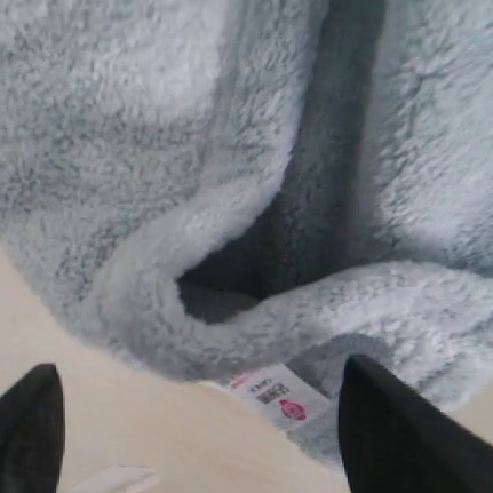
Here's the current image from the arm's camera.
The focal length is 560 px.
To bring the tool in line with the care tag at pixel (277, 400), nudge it right.
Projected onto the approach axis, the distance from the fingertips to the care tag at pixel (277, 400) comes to 54 mm.
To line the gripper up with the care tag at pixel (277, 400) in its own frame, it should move 26 mm right and 38 mm down.
